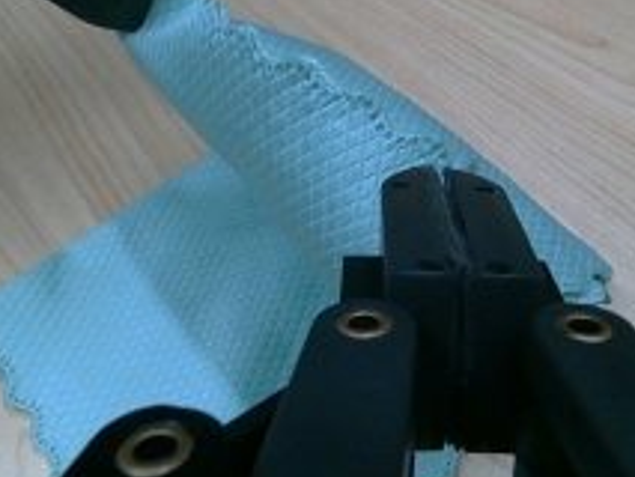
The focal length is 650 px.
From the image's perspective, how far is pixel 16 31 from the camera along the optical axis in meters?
0.280

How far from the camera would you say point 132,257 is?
0.670 feet

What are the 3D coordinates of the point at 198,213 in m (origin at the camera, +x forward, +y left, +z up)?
(0.208, 0.037, 0.008)

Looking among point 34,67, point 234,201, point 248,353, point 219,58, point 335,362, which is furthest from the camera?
point 34,67

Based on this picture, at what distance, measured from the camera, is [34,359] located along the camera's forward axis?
19.0cm

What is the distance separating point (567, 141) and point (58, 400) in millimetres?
169

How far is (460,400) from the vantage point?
7.7cm

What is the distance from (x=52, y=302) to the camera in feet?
0.656

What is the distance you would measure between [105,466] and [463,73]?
202mm

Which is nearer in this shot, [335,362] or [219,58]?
[335,362]

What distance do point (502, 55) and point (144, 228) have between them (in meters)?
0.139

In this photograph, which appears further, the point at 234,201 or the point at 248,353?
the point at 234,201

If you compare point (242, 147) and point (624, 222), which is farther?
point (624, 222)

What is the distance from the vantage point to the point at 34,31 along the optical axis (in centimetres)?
27.8

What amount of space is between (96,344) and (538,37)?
0.184 m

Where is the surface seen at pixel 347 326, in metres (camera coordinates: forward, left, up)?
(0.071, -0.003, -0.009)

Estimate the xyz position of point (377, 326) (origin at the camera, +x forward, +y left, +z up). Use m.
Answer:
(0.070, -0.007, -0.009)

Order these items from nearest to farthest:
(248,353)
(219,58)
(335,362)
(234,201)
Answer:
(335,362) → (219,58) → (248,353) → (234,201)

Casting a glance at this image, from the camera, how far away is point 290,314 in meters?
0.183

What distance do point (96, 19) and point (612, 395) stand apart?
0.134 meters

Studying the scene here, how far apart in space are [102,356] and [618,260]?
0.483 ft

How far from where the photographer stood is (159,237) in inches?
8.11

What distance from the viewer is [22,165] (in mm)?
235
